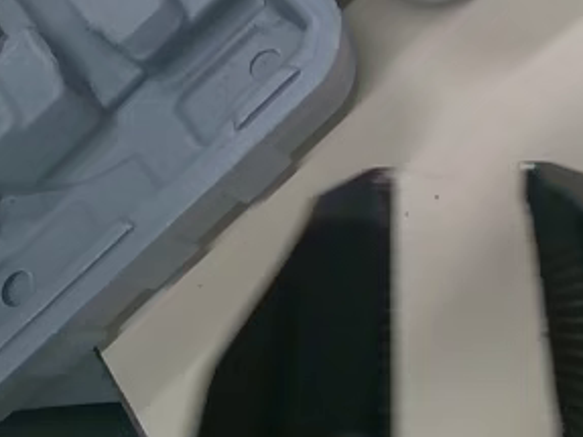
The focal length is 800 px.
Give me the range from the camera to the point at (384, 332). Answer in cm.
6.8
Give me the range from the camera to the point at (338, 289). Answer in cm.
7.2
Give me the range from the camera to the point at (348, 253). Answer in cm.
7.6
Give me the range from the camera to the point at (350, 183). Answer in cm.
8.8
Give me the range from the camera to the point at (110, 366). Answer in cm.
17.1
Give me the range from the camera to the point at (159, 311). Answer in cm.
16.9
